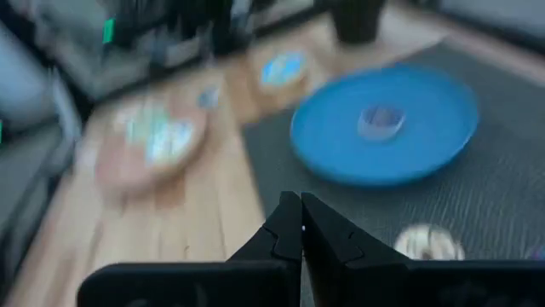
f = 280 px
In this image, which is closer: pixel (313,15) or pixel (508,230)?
Pixel (508,230).
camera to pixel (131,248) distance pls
It's about 32.5 cm away.
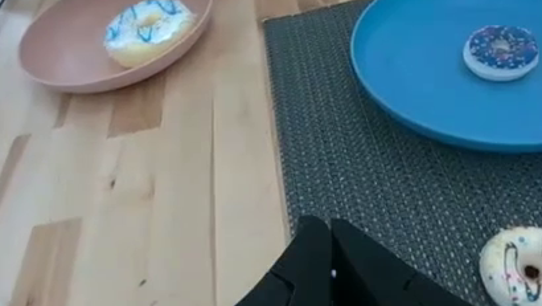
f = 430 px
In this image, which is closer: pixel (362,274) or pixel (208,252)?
Pixel (362,274).
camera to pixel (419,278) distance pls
It's about 7.2 cm away.
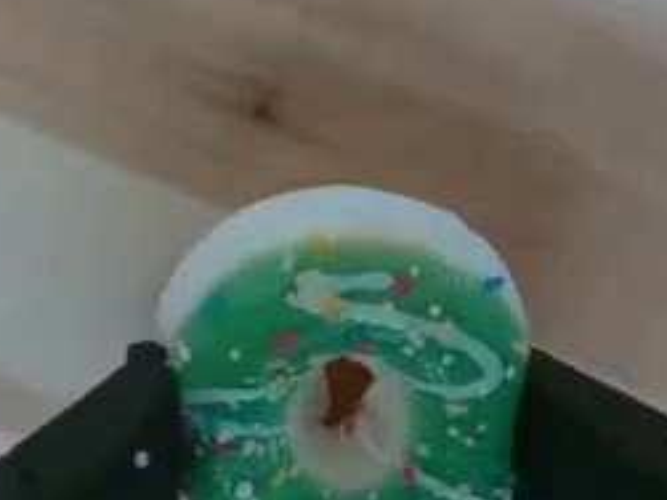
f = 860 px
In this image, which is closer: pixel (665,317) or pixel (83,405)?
Pixel (83,405).
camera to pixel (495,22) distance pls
It's about 9.7 cm away.
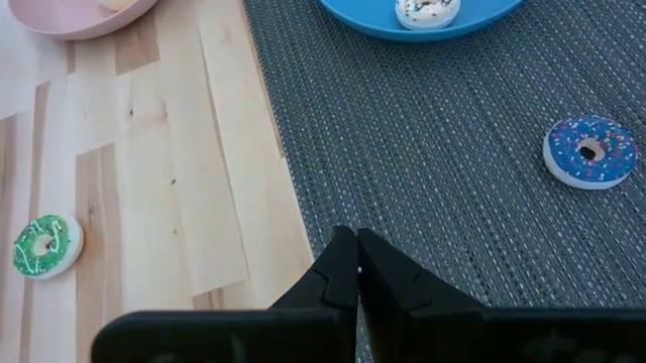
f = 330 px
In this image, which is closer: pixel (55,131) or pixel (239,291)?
Pixel (239,291).
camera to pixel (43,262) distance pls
It's about 23.6 cm away.
